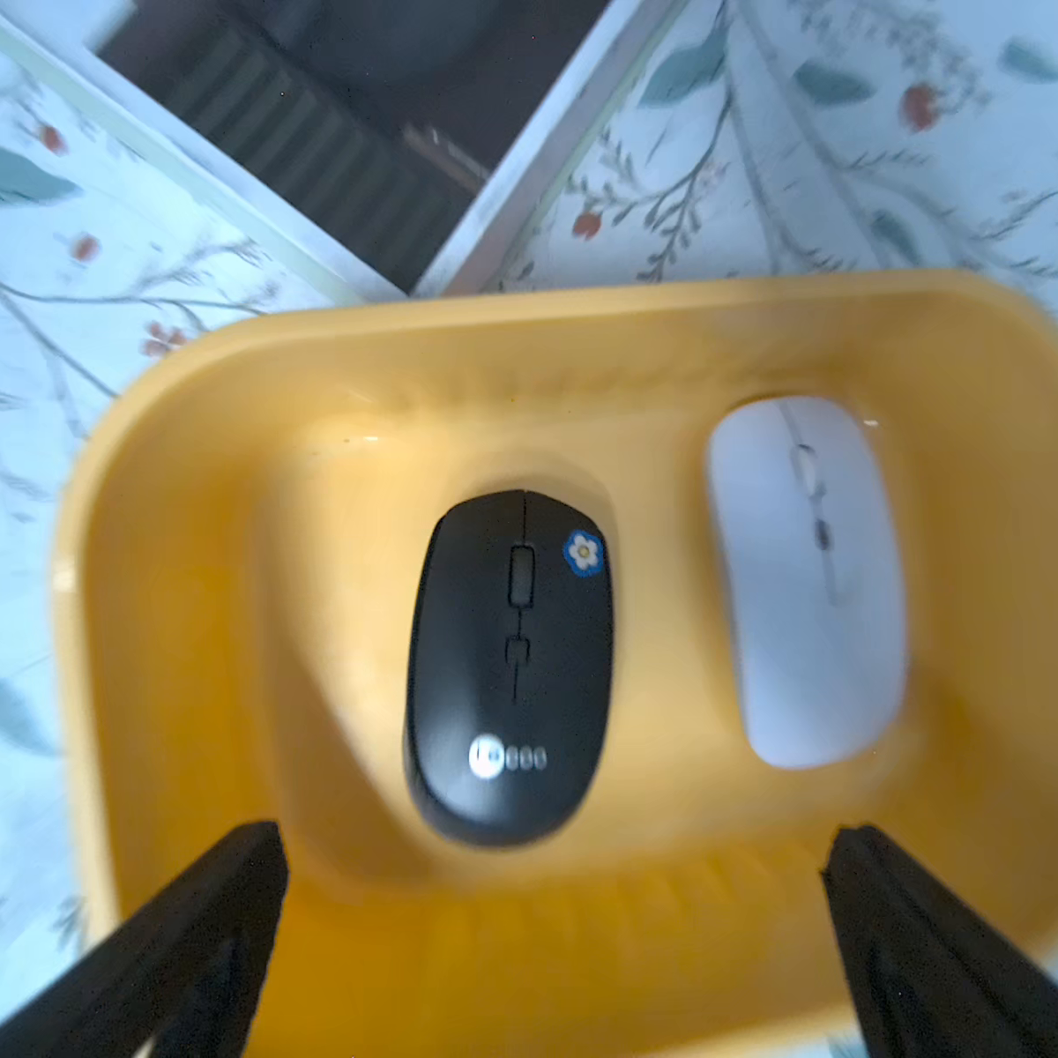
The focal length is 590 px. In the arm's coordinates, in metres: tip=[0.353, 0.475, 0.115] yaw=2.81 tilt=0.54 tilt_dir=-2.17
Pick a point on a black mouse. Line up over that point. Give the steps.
Black mouse: at (511, 669)
Where the gripper would land: (533, 738)
Error right in the image ~ -0.006 m
Error up in the image ~ 0.017 m
Image right, in the arm's axes = (cos(yaw), sin(yaw)) = (cos(2.81), sin(2.81)) = (-0.946, 0.326)
Image up, in the arm's axes = (-sin(yaw), cos(yaw)) = (-0.326, -0.946)
Move = error right * image right + error up * image up = -0.006 * (-0.946, 0.326) + 0.017 * (-0.326, -0.946) = (0.000, -0.018) m
New position = tip + move = (0.353, 0.475) + (0.000, -0.018) = (0.353, 0.457) m
Length of the move = sqrt(0.000**2 + (-0.018)**2) = 0.018 m
Already lined up (within 0.02 m)? 0.018 < 0.02, so yes
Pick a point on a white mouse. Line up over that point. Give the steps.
White mouse: at (810, 586)
Where the gripper would land: (533, 738)
Error right in the image ~ 0.086 m
Error up in the image ~ 0.037 m
Image right, in the arm's axes = (cos(yaw), sin(yaw)) = (cos(2.81), sin(2.81)) = (-0.946, 0.326)
Image up, in the arm's axes = (-sin(yaw), cos(yaw)) = (-0.326, -0.946)
Move = error right * image right + error up * image up = 0.086 * (-0.946, 0.326) + 0.037 * (-0.326, -0.946) = (-0.093, -0.007) m
New position = tip + move = (0.353, 0.475) + (-0.093, -0.007) = (0.260, 0.468) m
Length of the move = sqrt((-0.093)**2 + (-0.007)**2) = 0.093 m
Already lined up (within 0.02 m)? 0.093 >= 0.02, so no
